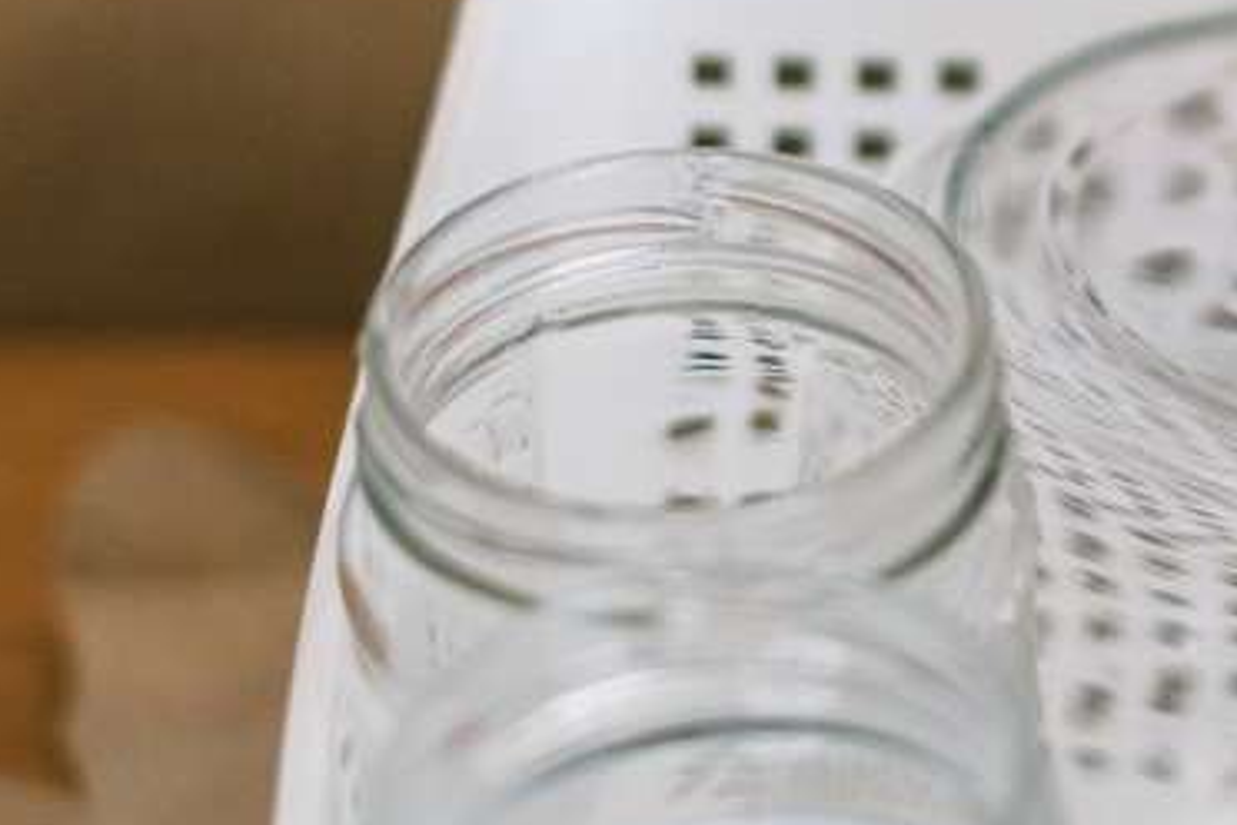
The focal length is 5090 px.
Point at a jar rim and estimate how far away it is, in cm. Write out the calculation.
Location: (656, 520)
Edges: (364, 400), (989, 321)
Apparent span = √((989 − 364)² + (400 − 321)²) = 630 px
Actual span ≈ 6.3 cm
Depth = focal length × actual span ÷ apparent span = 5090 × 6.3 ÷ 630 = 50.9 cm
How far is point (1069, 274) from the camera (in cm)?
63.0
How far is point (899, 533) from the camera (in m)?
0.493
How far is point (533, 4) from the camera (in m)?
0.689
